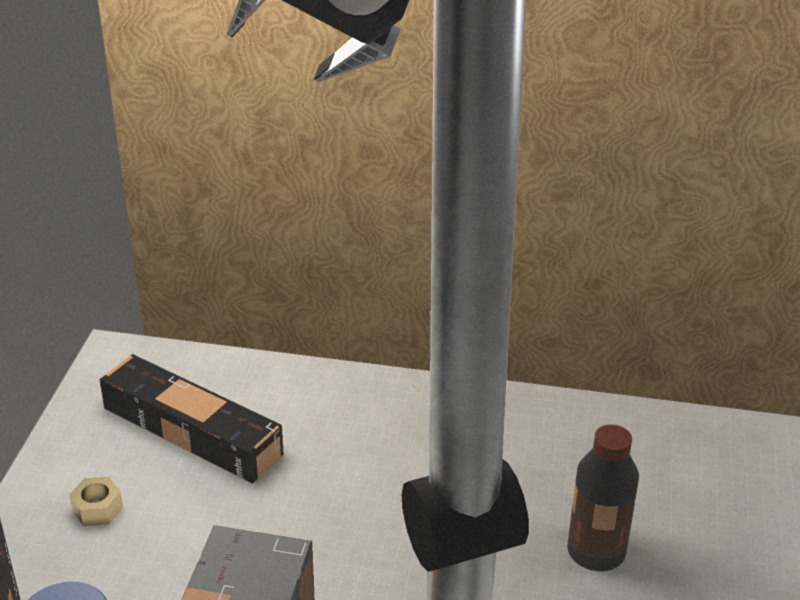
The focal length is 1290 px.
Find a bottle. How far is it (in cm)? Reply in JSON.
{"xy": [603, 501], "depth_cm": 104.4}
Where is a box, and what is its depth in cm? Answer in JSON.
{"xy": [193, 417], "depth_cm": 118.3}
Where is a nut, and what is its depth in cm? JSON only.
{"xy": [98, 509], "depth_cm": 111.7}
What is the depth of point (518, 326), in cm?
143.9
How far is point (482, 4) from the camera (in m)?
0.647
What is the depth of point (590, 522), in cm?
106.2
